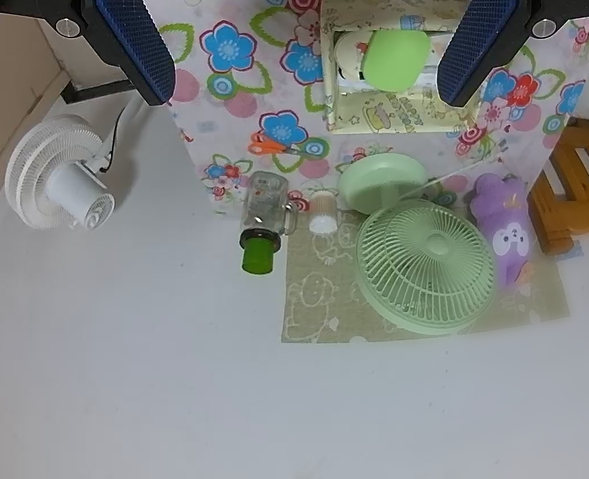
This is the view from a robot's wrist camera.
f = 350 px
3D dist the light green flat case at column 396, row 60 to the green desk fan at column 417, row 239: 23.5 centimeters
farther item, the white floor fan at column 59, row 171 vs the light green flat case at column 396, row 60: The white floor fan
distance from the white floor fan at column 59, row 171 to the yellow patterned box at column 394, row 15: 74.1 centimeters
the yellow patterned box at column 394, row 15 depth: 30.0 centimeters
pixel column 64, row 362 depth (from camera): 64.4 centimeters
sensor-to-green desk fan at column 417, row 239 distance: 45.2 centimeters
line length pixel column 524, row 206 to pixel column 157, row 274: 78.7 centimeters
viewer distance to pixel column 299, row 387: 58.8 centimeters
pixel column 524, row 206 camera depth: 58.8 centimeters
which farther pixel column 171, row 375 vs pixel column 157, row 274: Pixel column 157, row 274
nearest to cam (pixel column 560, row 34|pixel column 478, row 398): Pixel column 560, row 34
